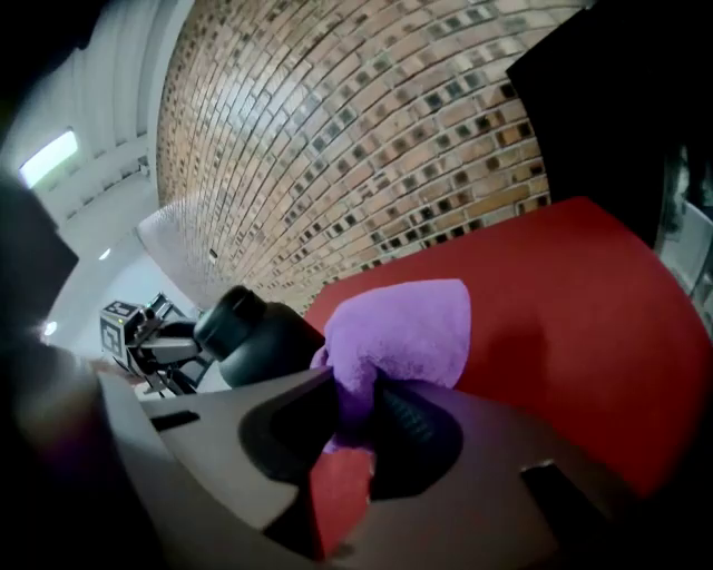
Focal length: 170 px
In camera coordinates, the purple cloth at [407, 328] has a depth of 9 cm.
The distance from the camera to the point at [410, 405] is 6 cm.
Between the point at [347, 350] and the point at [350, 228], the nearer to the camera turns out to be the point at [347, 350].
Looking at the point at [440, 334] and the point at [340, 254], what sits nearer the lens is the point at [440, 334].
